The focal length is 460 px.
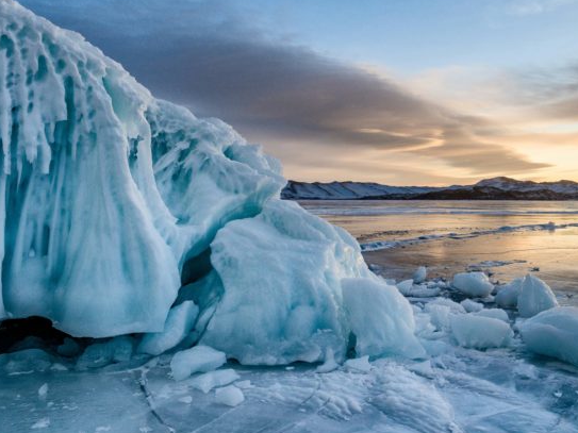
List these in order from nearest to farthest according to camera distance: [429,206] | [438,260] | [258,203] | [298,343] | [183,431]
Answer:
[183,431] < [298,343] < [258,203] < [438,260] < [429,206]

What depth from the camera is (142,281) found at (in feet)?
13.3

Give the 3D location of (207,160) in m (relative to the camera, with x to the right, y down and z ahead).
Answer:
(-0.88, -0.62, 5.43)

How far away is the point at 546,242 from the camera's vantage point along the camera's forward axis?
14.0 m

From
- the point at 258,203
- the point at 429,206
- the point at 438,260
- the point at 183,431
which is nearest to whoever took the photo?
the point at 183,431

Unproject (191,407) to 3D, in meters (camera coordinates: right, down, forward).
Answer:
(-0.65, 1.31, 3.20)

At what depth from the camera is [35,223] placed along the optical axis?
162 inches

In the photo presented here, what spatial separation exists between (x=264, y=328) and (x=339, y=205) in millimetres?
48099

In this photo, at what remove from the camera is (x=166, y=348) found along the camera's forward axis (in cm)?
426

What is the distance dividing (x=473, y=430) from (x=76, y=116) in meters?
3.85

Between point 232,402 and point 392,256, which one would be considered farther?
point 392,256

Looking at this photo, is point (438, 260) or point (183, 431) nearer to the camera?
point (183, 431)

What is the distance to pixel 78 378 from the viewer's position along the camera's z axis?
12.5ft

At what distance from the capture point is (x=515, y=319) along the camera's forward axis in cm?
518

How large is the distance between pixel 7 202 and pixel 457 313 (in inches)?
182

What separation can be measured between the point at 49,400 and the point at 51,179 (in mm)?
1798

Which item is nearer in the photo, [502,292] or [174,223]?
[174,223]

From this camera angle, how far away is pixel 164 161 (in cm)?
539

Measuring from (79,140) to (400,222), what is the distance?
2162 centimetres

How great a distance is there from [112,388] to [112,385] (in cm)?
7

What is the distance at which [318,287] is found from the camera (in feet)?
14.1

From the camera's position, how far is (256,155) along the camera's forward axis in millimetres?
6118

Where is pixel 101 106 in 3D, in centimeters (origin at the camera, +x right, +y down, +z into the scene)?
(-149, -88, 416)
